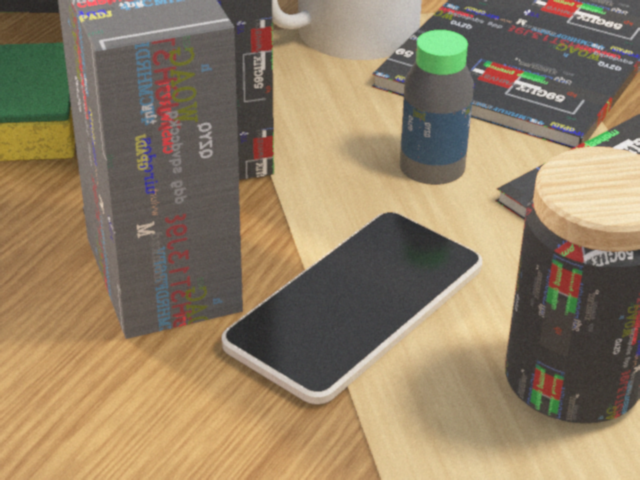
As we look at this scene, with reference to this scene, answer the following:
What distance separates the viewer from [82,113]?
2.278 feet

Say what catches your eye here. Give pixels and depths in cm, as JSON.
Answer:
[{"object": "box", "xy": [158, 155], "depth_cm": 65.7}, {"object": "bottle", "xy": [437, 110], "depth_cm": 80.0}]

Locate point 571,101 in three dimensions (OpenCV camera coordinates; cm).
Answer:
(16.9, -9.3, 89.3)

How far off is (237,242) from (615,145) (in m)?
0.283

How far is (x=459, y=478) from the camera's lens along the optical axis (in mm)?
645

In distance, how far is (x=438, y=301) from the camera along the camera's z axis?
73.8cm

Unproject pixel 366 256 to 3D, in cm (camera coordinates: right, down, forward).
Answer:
(2.7, 1.0, 76.5)

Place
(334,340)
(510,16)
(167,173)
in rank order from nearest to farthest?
1. (167,173)
2. (334,340)
3. (510,16)

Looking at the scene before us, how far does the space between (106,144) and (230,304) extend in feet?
0.440

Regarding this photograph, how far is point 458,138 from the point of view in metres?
0.818

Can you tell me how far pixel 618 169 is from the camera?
629 millimetres

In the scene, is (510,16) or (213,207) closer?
(213,207)

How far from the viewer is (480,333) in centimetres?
72.7

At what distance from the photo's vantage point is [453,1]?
1000 mm

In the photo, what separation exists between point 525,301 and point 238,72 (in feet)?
0.794

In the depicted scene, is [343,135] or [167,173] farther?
[343,135]

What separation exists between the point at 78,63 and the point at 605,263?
0.279m

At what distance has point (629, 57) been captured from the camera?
939 millimetres
